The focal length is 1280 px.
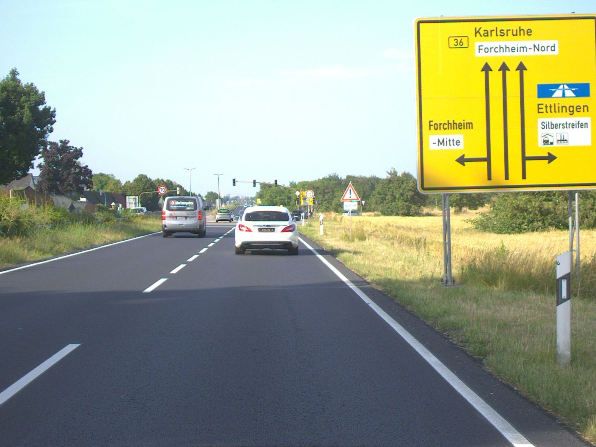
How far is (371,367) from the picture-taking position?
38.3ft

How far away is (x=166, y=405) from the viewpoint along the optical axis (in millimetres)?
9423

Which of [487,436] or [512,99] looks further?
[512,99]

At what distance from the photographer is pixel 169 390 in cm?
1024

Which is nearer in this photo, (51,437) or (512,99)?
(51,437)

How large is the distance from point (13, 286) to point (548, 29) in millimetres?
10839

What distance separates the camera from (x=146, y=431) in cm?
847

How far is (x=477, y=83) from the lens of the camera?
78.0 feet

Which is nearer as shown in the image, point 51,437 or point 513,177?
point 51,437

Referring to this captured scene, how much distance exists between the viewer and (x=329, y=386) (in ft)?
34.8

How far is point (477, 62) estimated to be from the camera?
23775mm

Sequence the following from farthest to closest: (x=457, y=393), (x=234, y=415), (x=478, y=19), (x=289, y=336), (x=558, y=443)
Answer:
(x=478, y=19)
(x=289, y=336)
(x=457, y=393)
(x=234, y=415)
(x=558, y=443)

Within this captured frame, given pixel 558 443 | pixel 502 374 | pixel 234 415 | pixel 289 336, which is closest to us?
pixel 558 443

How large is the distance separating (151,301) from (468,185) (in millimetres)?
7349

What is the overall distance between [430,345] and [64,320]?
5.10m

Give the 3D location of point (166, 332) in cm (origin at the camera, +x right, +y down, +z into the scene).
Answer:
(-151, 124, 1462)

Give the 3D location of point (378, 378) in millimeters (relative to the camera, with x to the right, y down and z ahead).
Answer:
(698, 1331, 11056)

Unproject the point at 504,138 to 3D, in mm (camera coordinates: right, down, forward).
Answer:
(3848, -1581, 23827)

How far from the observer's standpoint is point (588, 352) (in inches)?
464

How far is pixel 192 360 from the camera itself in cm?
1213

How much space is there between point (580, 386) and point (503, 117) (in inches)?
556

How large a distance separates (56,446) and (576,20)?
1795 centimetres

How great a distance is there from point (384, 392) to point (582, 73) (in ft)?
49.0
